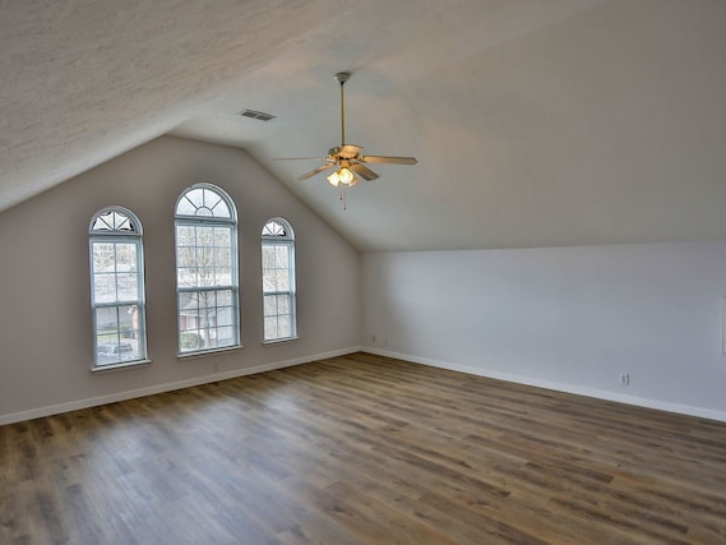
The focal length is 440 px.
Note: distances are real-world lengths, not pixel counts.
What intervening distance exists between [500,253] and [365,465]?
373cm

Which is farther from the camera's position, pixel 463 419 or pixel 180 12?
pixel 463 419

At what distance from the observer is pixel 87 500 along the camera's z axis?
314cm

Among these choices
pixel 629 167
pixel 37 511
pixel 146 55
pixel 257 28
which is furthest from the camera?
pixel 629 167

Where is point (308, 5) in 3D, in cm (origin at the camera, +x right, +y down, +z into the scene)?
(-25, -121, 201)

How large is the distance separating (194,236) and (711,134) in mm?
5756

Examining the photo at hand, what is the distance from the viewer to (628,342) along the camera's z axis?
16.8 ft

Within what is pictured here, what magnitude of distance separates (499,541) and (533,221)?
12.1ft

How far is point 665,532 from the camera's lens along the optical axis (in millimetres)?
2712

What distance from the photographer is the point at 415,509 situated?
9.83 feet

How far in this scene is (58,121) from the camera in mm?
2049

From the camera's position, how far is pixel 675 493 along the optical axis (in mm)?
3157

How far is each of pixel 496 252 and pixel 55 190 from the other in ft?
18.2

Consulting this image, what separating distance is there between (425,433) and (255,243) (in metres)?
3.85

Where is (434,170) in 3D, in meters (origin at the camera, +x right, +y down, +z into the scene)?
(0.83, -1.19, 5.17)

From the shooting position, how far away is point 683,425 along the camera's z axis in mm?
4390

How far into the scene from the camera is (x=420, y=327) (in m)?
7.32

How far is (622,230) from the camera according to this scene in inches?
192

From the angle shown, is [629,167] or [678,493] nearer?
[678,493]

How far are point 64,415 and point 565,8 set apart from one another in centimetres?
607

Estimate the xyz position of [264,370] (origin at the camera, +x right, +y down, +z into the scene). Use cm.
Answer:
(-151, 151, 682)

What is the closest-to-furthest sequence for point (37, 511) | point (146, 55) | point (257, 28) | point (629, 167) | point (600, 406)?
point (146, 55)
point (257, 28)
point (37, 511)
point (629, 167)
point (600, 406)

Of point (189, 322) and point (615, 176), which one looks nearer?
point (615, 176)
